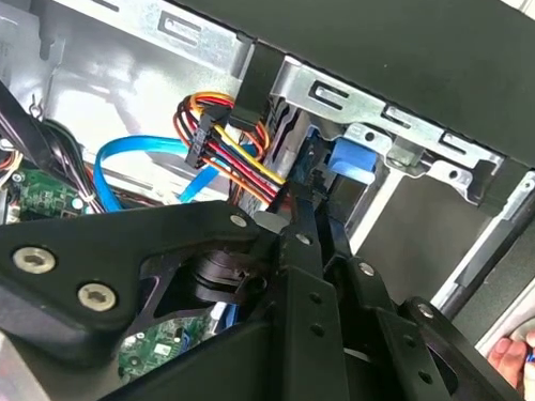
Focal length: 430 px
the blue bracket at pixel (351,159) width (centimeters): 1.6
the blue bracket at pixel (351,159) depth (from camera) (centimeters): 15.1
